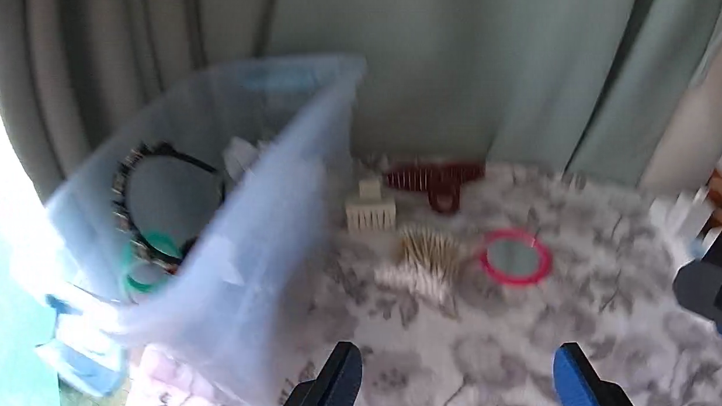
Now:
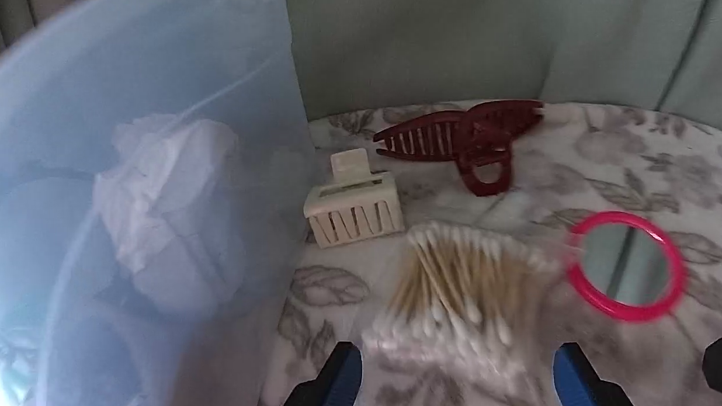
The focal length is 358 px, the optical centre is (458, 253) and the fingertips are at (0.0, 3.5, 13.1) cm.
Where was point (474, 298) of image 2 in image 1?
[429, 259]
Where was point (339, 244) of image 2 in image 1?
[360, 231]
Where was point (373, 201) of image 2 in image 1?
[382, 210]
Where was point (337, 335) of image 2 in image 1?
[357, 275]
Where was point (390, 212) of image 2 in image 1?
[390, 217]
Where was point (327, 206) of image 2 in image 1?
[358, 210]
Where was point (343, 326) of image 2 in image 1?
[360, 270]
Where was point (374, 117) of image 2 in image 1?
[382, 160]
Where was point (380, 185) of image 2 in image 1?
[386, 201]
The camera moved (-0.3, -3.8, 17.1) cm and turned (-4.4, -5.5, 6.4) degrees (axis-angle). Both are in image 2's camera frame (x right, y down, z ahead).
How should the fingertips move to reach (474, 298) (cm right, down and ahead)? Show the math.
In image 1: (429, 259)
Lens distortion: small
Without the rotation = (429, 259) rotated by (4.4, 5.5, -6.4) degrees = (463, 233)
Parallax in y = 233 - 298 = -65 px
Pixels from centre = 233 - 253 = -20 px
Depth = (focal length × move down - pixels from centre × move ahead) / parallax = (358 × (-3.8) - (-20) × 17.1) / (-65) = (-1360.4 - (-342)) / (-65) = -1018.4 / (-65) = 15.7 cm
Right of the camera = (x - centre x) × depth / focal length = (474 - 458) × 15.7 / 358 = 0.7 cm
Down from the camera = (y - centre y) × depth / focal length = (298 - 253) × 15.7 / 358 = 2.0 cm
From the fingertips = (right, down, depth) - fingertips = (0.7, 2.0, 15.7) - (0.0, 3.5, 13.1) = (0.7, -1.5, 2.6) cm
Is that point where the fingertips would close? no
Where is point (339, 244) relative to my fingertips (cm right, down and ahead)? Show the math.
In image 1: (360, 231)
Lens distortion: small
Without the rotation = (360, 231) rotated by (4.4, 5.5, -6.4) degrees = (392, 213)
Parallax in x = 392 - 339 = 53 px
Pixels from centre = 392 - 458 = -66 px
Depth = (focal length × move right - pixels from centre × move ahead) / parallax = (358 × (-0.3) - (-66) × 17.1) / 53 = (-107.4 - (-1128.6)) / 53 = 1021.2 / 53 = 19.3 cm
Right of the camera ≈ -6.6 cm
Down from the camera ≈ -0.5 cm
From the fingertips = (right, down, depth) - fingertips = (-6.6, -0.5, 19.3) - (0.0, 3.5, 13.1) = (-6.6, -4.0, 6.2) cm
Is that point where the fingertips would close? no
